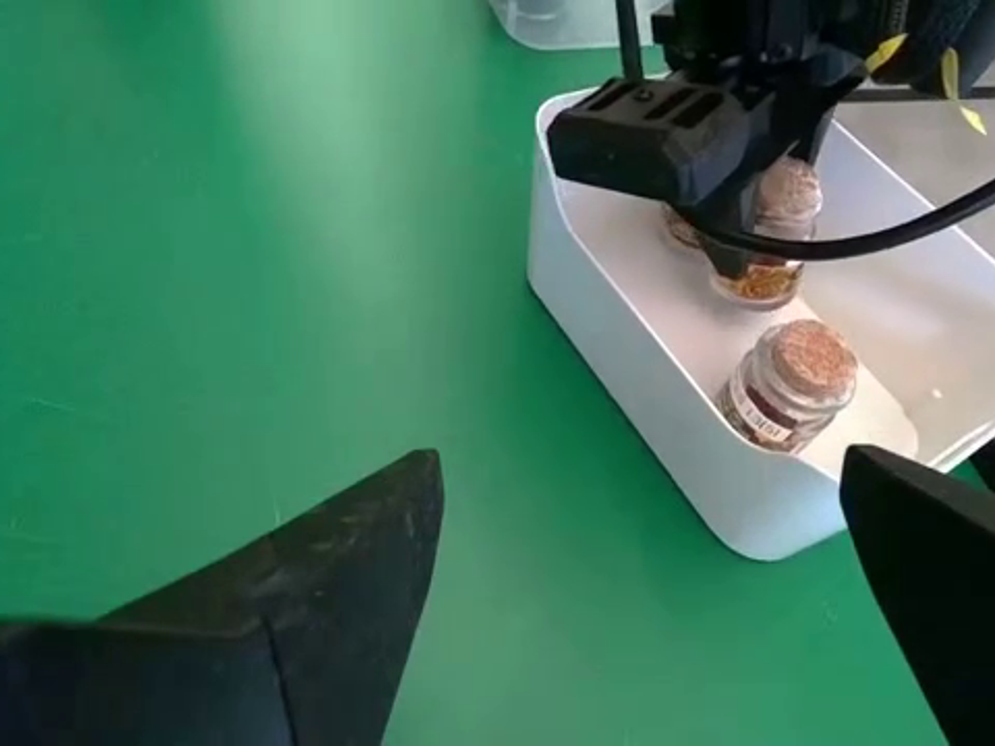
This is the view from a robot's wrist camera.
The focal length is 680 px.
Seen through the back of a slide of this image, which side holds the spice jar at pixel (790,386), right or left?
A. left
B. right
Answer: A. left
If you stood in front of the camera facing into its lens, which hand would be on the side of the spice jar: left or right?
A. right
B. left
Answer: B. left
